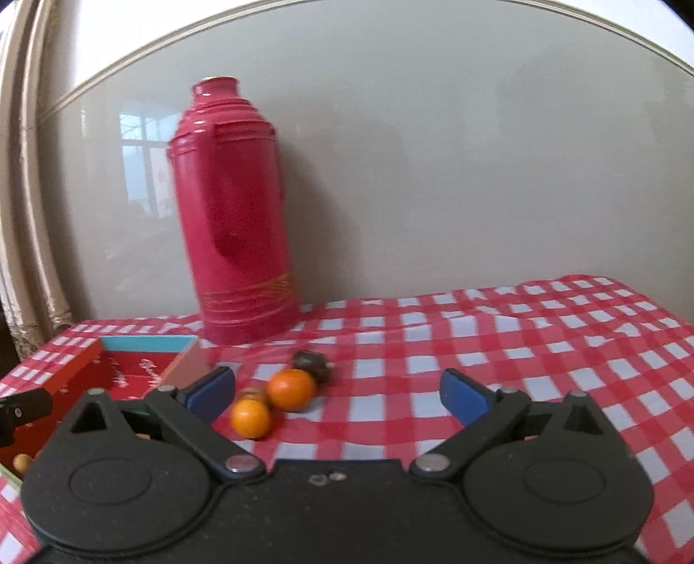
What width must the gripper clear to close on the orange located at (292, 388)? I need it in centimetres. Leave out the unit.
4.5
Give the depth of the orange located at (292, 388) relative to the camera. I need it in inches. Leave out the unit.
10.6
